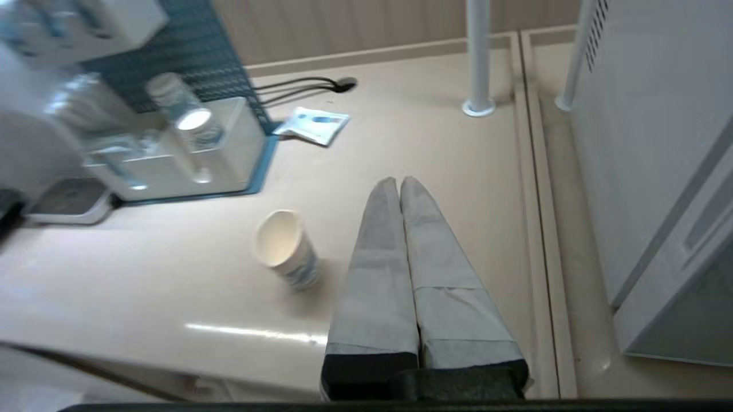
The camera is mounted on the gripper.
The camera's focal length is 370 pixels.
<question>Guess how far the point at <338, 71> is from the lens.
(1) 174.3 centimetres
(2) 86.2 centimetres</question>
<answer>2</answer>
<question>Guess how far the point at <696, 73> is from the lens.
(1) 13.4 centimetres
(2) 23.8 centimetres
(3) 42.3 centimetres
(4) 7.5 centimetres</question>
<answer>2</answer>
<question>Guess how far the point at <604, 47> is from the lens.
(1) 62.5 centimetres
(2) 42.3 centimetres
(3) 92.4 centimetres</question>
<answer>2</answer>
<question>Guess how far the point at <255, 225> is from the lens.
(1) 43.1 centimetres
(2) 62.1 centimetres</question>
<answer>2</answer>
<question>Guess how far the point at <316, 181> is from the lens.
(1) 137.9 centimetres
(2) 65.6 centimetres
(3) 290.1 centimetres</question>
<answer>2</answer>
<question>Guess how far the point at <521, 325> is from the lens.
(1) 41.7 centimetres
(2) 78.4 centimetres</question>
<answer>1</answer>
